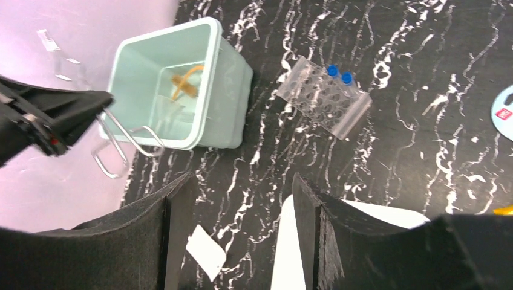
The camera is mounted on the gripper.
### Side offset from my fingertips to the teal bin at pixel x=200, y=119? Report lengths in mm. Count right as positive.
-72

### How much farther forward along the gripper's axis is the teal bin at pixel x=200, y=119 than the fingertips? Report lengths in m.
0.196

